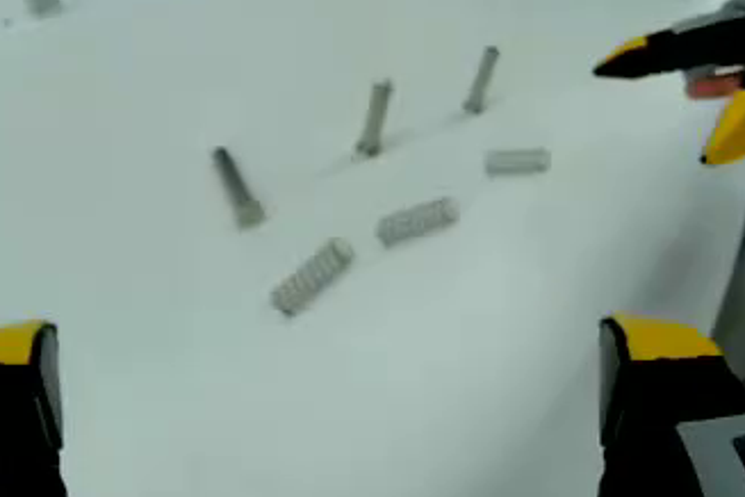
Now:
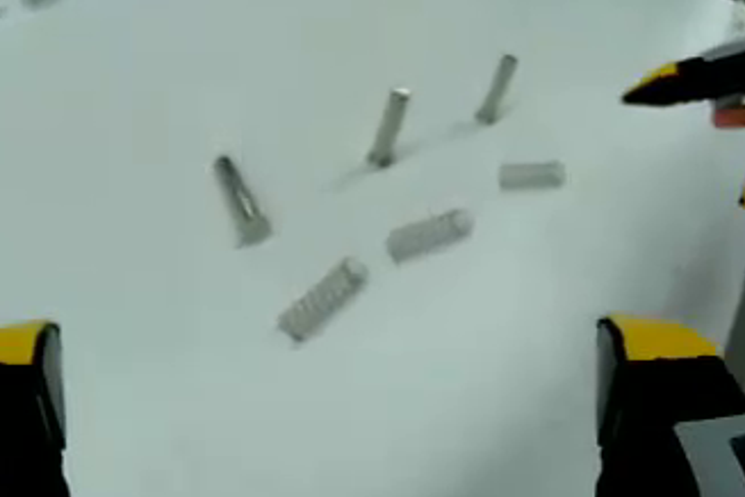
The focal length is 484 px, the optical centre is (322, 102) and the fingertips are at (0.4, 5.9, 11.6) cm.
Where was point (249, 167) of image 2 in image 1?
[245, 158]
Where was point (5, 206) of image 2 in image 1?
[15, 202]
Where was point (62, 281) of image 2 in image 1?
[66, 277]
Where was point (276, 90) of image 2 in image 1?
[270, 87]
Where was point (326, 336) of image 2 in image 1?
[317, 313]
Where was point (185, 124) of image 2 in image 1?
[183, 121]
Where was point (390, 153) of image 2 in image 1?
[378, 143]
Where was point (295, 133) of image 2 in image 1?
[287, 126]
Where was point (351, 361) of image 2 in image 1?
[341, 336]
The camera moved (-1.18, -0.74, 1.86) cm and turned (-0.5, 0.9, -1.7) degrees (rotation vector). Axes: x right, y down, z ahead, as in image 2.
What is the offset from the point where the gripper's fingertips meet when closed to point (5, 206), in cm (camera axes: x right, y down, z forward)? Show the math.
In image 1: (15, 202)
Lens distortion: too large to triangulate
Estimated depth: about 23.4 cm
Right of the camera: about -18.5 cm
Down from the camera: about 6.1 cm
Offset = (right, down, depth) - fingertips = (-18.5, 6.1, 23.4) - (0.4, 5.9, 11.6) = (-18.9, 0.2, 11.8) cm
Between the fingers? no
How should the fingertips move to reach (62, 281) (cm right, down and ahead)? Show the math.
In image 1: (66, 277)
Lens distortion: too large to triangulate
Estimated depth: about 20.8 cm
Right of the camera: about -13.2 cm
Down from the camera: about 9.1 cm
Offset = (right, down, depth) - fingertips = (-13.2, 9.1, 20.8) - (0.4, 5.9, 11.6) = (-13.6, 3.2, 9.2) cm
Between the fingers? no
